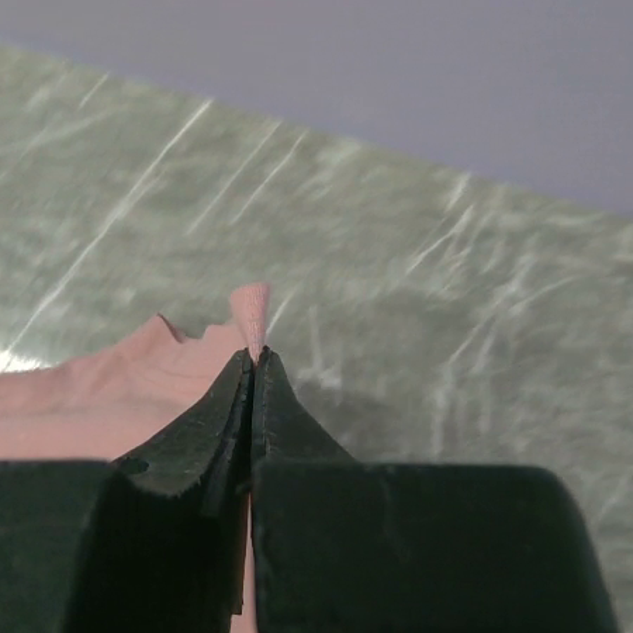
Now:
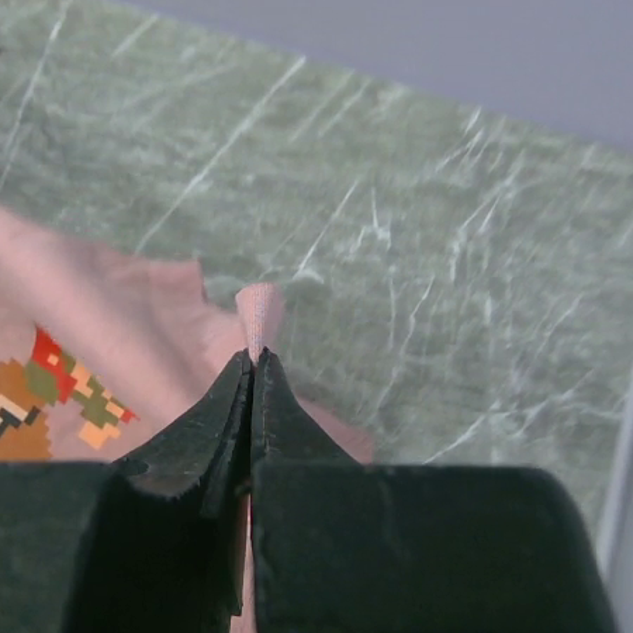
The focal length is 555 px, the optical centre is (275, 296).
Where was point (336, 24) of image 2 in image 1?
[247, 56]
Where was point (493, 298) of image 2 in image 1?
hidden
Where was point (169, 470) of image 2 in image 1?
on the gripper
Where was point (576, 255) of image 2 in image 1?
[619, 403]
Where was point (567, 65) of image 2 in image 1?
[606, 120]
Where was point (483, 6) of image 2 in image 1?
[473, 32]
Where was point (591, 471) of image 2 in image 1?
out of view
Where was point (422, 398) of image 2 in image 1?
out of view
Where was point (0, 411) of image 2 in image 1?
out of view
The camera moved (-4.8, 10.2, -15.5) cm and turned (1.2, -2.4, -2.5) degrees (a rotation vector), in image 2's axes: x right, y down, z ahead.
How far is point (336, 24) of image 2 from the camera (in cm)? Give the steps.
Same point in image 1: (247, 56)
Lens distortion: small
With the camera's turn undone = (247, 56) rotated by (-1.2, 2.4, 2.5) degrees = (281, 69)
Shift in x = 281 - 336 = -55 px
Pixels from centre = 281 - 275 = 6 px
Depth = (focal length · move right - pixels from centre · move ahead) / shift = (555 · (-4.8) - 6 · (-15.5)) / (-55) = (-2664 - (-93)) / (-55) = -2571 / (-55) = 46.7 cm
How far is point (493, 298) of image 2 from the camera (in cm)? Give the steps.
Same point in image 1: hidden, so can't triangulate
Depth by eye ≈ 42.3 cm
